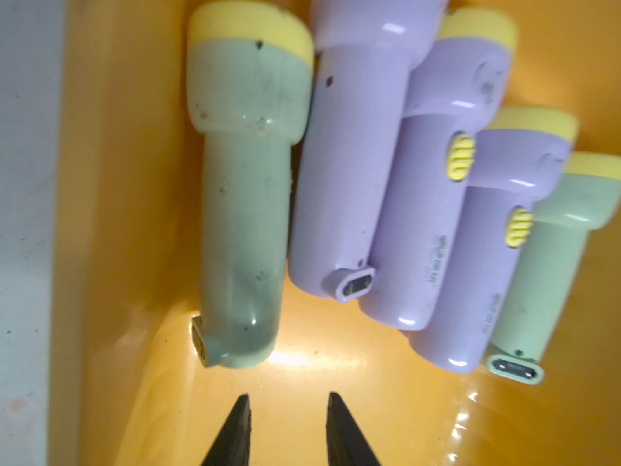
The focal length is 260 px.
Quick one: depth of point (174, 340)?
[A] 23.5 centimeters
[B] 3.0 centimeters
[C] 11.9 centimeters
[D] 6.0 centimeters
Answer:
[C]
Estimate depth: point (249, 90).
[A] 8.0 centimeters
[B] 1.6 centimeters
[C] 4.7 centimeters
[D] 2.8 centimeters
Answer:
[A]
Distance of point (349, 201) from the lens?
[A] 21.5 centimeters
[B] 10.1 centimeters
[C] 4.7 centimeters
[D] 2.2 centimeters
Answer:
[B]
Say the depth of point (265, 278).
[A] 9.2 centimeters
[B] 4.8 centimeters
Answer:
[A]
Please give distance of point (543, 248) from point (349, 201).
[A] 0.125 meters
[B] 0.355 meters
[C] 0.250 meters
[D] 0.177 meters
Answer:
[A]
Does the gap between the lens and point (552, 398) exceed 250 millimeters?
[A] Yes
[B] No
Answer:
[B]
